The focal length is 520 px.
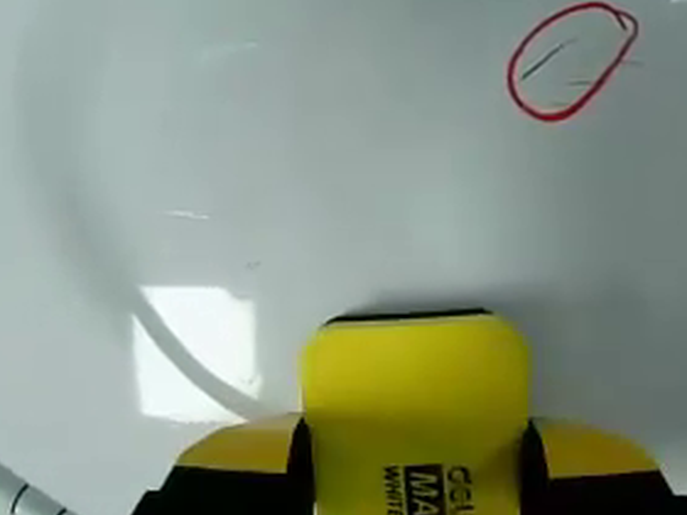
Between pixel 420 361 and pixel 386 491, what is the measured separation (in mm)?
29

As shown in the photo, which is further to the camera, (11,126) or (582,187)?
(11,126)

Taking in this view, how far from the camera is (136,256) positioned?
0.475 ft

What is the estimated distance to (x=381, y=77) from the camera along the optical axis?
0.136 m

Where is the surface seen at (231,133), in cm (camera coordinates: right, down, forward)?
(-3.2, -3.4, 14.1)

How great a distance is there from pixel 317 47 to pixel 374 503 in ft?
0.388

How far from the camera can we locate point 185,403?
0.466 feet

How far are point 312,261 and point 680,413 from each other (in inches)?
4.50

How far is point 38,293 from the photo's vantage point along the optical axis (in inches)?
5.92

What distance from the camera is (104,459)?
146 mm

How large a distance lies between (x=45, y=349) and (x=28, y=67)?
9.8 cm

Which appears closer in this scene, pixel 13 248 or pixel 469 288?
pixel 469 288

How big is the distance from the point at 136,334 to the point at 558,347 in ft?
0.391

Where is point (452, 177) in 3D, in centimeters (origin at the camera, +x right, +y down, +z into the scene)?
(2.9, -2.1, 13.2)

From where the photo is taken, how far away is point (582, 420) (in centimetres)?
12.6

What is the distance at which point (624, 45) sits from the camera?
126 millimetres

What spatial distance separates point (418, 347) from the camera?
10.5 cm

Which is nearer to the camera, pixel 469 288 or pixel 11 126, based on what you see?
pixel 469 288

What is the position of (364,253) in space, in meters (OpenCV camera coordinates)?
(0.005, -0.001, 0.135)

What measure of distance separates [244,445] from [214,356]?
0.050m

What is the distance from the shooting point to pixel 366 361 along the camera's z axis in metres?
0.106
